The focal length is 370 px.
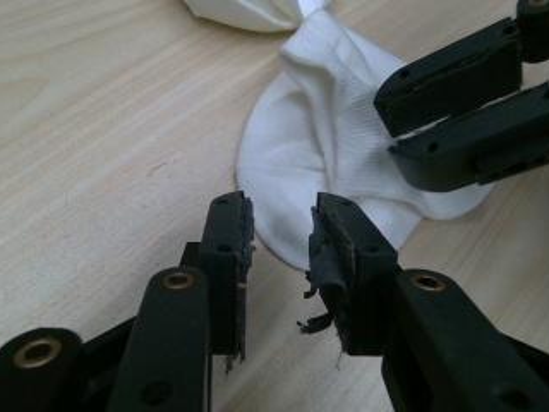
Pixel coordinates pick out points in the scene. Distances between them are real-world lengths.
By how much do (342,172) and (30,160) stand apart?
0.111m

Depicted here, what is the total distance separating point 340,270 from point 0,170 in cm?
11.6

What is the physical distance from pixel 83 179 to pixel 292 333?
0.087 m

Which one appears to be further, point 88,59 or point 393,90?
point 88,59

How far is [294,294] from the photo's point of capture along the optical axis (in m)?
0.122

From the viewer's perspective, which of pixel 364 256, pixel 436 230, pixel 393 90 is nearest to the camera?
pixel 364 256

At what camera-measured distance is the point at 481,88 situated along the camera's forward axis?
0.394 ft

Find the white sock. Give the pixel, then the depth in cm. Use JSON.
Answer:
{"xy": [331, 139], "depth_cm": 14.3}

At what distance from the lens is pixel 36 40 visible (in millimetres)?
147

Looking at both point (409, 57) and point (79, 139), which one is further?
point (409, 57)

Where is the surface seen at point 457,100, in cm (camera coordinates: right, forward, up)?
(5.8, 12.2, 3.3)

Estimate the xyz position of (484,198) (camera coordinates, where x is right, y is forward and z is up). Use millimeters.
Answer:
(85, 157, 3)

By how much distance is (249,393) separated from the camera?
105 millimetres

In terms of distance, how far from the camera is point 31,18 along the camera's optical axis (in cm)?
15.2

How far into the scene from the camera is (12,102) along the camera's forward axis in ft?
0.430

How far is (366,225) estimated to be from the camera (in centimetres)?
8.3

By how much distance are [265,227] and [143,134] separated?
0.189 ft

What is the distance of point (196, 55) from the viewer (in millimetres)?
161
